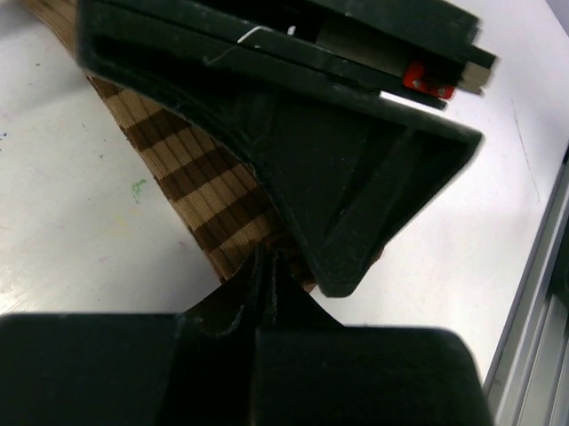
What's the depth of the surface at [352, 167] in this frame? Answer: About 10.2 cm
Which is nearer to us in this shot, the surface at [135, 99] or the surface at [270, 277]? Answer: The surface at [270, 277]
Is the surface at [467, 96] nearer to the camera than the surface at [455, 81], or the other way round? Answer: The surface at [455, 81]
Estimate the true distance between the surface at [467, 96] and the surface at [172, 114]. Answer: About 24.0 cm
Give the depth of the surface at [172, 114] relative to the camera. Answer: About 15.0 cm
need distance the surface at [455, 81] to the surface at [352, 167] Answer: About 3.4 cm
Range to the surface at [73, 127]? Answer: About 13.4 cm
